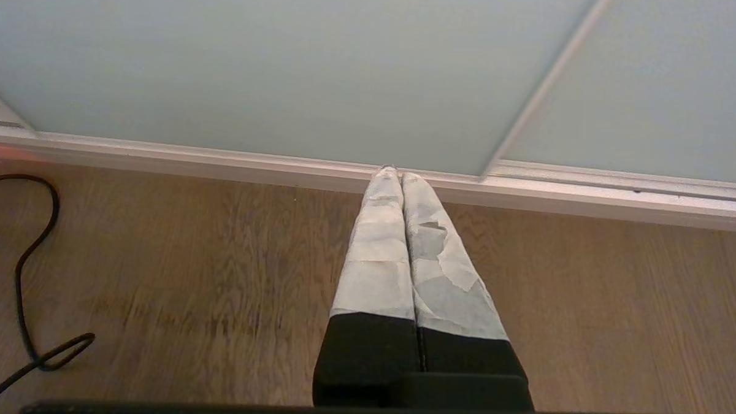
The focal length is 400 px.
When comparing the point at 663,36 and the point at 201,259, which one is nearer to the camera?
the point at 663,36

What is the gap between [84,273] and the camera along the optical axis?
690 millimetres

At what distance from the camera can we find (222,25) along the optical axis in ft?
1.57

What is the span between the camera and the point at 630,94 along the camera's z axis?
56.4 cm

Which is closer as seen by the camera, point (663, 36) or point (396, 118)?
point (663, 36)

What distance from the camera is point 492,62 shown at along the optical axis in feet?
1.69

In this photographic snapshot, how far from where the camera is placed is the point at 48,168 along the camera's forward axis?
0.77m

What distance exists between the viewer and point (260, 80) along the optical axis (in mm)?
562

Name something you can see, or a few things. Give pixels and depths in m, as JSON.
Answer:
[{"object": "wooden floor", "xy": [213, 277], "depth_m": 0.708}, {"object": "floor track", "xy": [580, 191], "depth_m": 0.793}]

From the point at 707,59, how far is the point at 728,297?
0.56 metres

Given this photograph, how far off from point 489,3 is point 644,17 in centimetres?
18.5

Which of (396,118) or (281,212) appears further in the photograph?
(281,212)

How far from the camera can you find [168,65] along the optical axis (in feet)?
1.78

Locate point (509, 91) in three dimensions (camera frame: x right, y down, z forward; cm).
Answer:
(20.3, -16.7, 56.4)

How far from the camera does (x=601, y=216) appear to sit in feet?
2.76

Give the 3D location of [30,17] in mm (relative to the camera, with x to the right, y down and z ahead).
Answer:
(-426, -240, 481)

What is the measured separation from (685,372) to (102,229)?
1.12 metres

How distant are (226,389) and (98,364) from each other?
0.708 feet
